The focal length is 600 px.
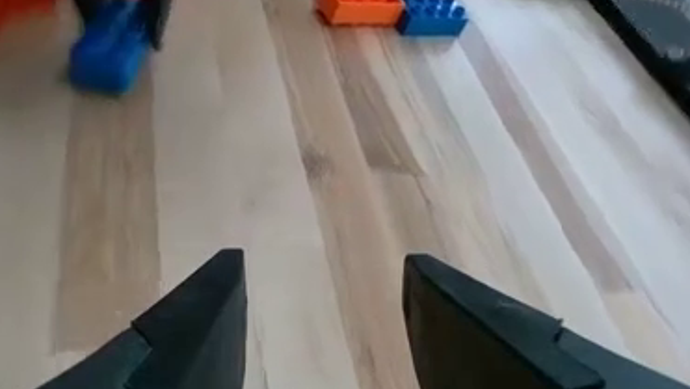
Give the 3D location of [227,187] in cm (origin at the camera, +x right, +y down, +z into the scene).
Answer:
(-6.5, -0.4, 32.6)

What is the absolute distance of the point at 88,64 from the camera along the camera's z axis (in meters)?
0.32

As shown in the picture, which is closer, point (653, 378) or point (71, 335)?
point (653, 378)

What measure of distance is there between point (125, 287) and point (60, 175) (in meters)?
0.07

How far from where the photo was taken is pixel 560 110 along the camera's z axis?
517 mm

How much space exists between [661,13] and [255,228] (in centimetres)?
345.7

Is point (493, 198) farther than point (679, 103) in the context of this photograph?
No

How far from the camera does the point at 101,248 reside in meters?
0.27

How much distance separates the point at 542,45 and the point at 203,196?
15.69 inches

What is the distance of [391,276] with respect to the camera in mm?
332

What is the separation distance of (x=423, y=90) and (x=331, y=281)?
20.2 cm

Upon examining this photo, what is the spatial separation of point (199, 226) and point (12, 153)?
10.2 centimetres

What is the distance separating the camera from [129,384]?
2.35 inches

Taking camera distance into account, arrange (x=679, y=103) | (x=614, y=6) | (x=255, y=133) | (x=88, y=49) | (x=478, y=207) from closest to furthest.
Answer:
1. (x=88, y=49)
2. (x=255, y=133)
3. (x=478, y=207)
4. (x=679, y=103)
5. (x=614, y=6)

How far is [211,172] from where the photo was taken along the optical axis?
0.33 metres

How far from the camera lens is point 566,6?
669 millimetres

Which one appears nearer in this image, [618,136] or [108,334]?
[108,334]

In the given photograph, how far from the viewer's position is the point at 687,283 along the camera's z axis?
1.402 ft

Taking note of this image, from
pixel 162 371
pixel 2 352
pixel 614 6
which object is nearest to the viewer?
pixel 162 371

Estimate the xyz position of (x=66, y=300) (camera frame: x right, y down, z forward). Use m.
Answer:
(-0.121, 0.046, 0.250)

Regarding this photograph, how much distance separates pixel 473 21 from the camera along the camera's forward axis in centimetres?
56.7

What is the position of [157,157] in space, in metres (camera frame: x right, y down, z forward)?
(-0.103, -0.020, 0.320)

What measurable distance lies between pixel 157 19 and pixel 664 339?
35.0 cm
